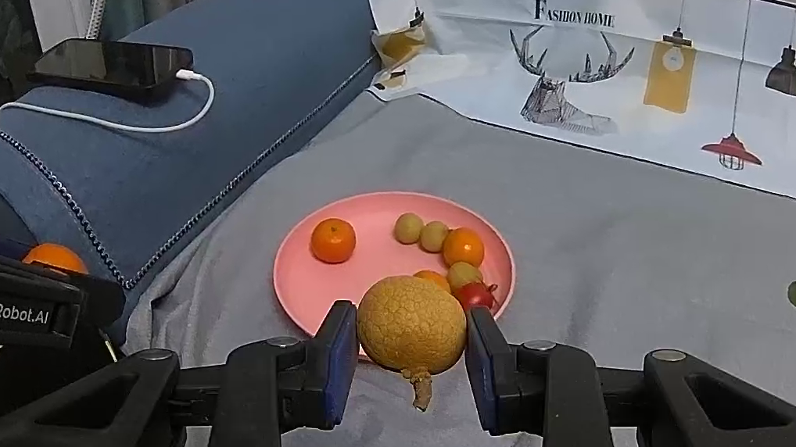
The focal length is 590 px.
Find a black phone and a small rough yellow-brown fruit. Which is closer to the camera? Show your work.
Black phone: at (138, 72), depth ≈ 46.7 cm
Small rough yellow-brown fruit: at (411, 326), depth ≈ 13.2 cm
Depths: 13.2 < 46.7
Answer: small rough yellow-brown fruit
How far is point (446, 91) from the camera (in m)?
0.79
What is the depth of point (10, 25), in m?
1.69
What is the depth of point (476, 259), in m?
0.50
